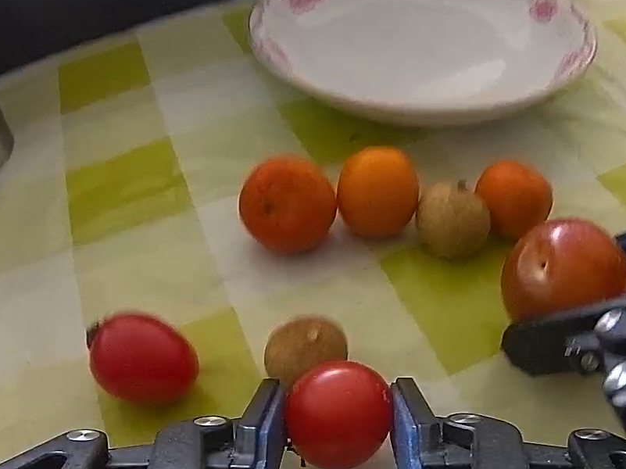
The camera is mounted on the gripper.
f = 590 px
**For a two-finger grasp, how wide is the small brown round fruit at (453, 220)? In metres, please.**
0.027 m

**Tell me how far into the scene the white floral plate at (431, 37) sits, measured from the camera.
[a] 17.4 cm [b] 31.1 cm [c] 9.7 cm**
[b] 31.1 cm

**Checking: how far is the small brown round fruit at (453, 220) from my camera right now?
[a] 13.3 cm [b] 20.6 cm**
[b] 20.6 cm

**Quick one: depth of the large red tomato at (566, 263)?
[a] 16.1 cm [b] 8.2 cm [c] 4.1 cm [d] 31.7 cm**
[a] 16.1 cm

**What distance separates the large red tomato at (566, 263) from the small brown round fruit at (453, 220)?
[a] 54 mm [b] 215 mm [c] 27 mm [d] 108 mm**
[a] 54 mm

